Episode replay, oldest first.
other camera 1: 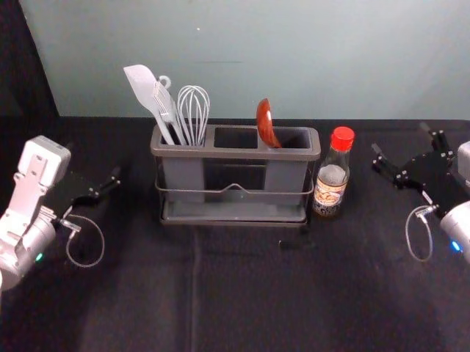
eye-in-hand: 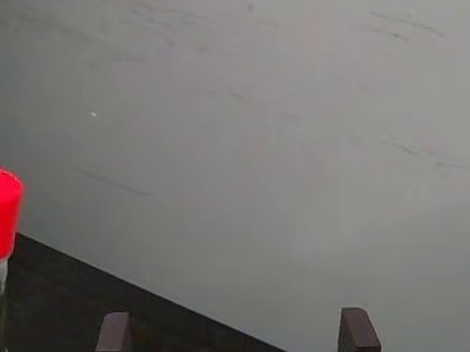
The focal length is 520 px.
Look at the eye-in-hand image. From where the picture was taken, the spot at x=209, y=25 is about 66 centimetres away.
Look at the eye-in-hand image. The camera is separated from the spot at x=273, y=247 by 72 centimetres.
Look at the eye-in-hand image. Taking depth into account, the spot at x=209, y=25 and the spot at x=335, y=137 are 21 centimetres apart.
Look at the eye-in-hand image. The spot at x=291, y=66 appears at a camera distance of 65 centimetres.
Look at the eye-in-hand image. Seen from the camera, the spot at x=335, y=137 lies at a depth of 66 centimetres.
